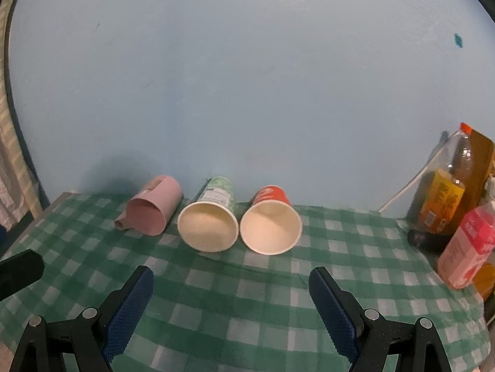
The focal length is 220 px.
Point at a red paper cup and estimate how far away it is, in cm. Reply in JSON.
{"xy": [270, 225], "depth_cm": 37.1}
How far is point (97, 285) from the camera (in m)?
0.252
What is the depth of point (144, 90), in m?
0.320
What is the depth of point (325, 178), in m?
0.382
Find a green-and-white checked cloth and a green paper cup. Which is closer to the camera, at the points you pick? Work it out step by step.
Green-and-white checked cloth: at (230, 353), depth ≈ 19.8 cm
Green paper cup: at (208, 225), depth ≈ 33.3 cm
Comparison: 19.8 < 33.3
Answer: green-and-white checked cloth
